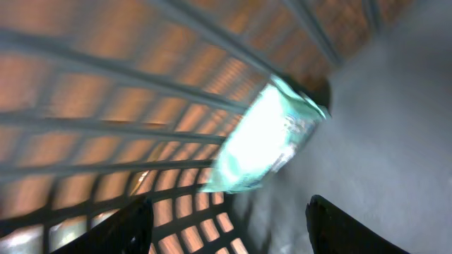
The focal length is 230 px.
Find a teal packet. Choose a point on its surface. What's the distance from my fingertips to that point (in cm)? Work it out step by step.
Where the fingertips would meet: pixel (225, 208), depth ≈ 9.5 cm
Teal packet: pixel (283, 116), depth ≈ 17.8 cm
Forward = object depth - fingertip depth = 17.8 - 9.5 = 8.3 cm
Right of the fingertips ≈ 4.4 cm
Down from the fingertips ≈ -4.3 cm
Straight-line distance = √(forward² + right² + down²) = √(8.3² + 4.4² + (-4.3)²) = 10.3 cm
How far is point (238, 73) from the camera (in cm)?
14.3
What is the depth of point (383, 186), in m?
0.186
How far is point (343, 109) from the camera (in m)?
0.207
